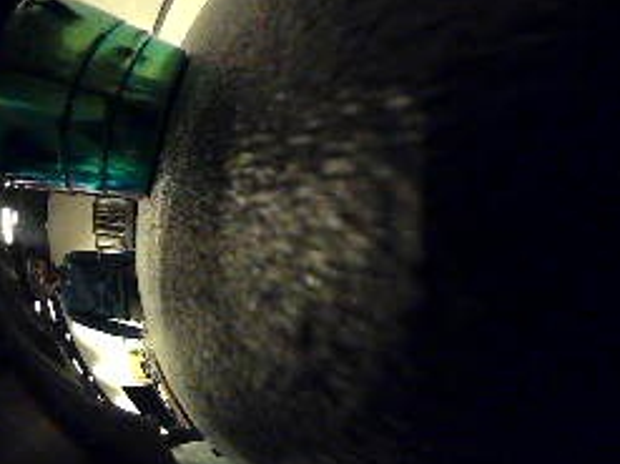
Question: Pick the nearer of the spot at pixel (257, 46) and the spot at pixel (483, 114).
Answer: the spot at pixel (483, 114)

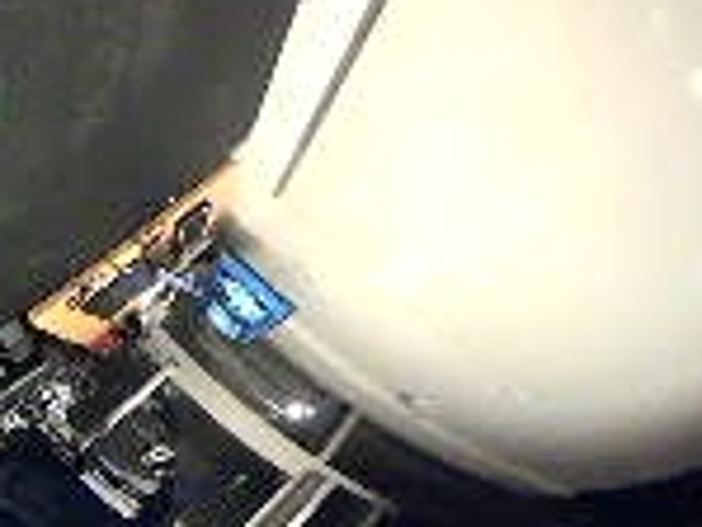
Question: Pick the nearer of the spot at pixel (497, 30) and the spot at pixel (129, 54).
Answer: the spot at pixel (129, 54)

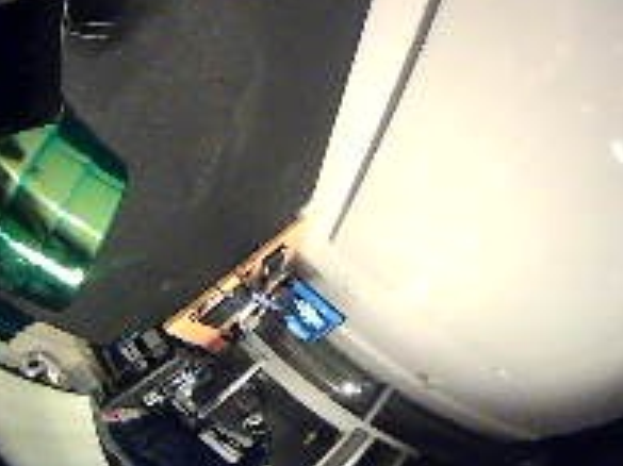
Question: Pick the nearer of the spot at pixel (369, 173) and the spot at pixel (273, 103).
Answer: the spot at pixel (273, 103)

